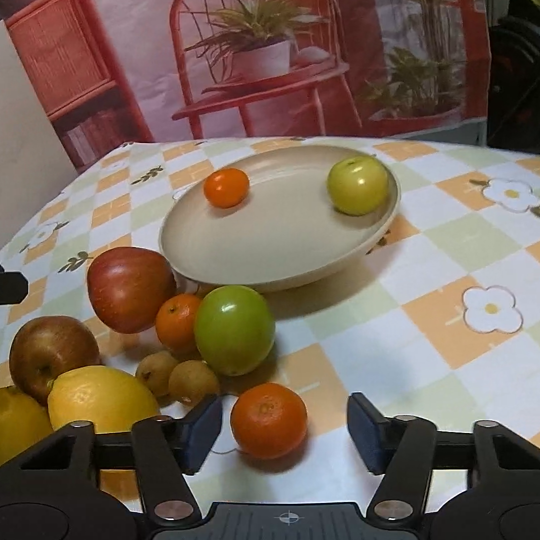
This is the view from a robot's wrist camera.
How far from the red apple at pixel <130, 281> is the green fruit at pixel <233, 330>?
A. 15.4 centimeters B. 8.3 centimeters
B
How far from the orange at pixel <269, 416> is the large yellow citrus at pixel <105, 396>?
A. 15.5 centimeters B. 8.0 centimeters
B
Let's figure out how wide the orange at pixel <269, 416> is.
A. 3.4 centimeters B. 7.2 centimeters
A
Not the length, the width: how wide is the green fruit at pixel <233, 330>?
A. 8.8 centimeters B. 4.4 centimeters
B
The green fruit at pixel <233, 330> or the red apple at pixel <130, 281>, which one's closer?
A. the red apple B. the green fruit
B
How far does the large yellow citrus at pixel <105, 396> lie from the point of view of this shot?
A. 16.2 centimeters B. 35.3 centimeters
A
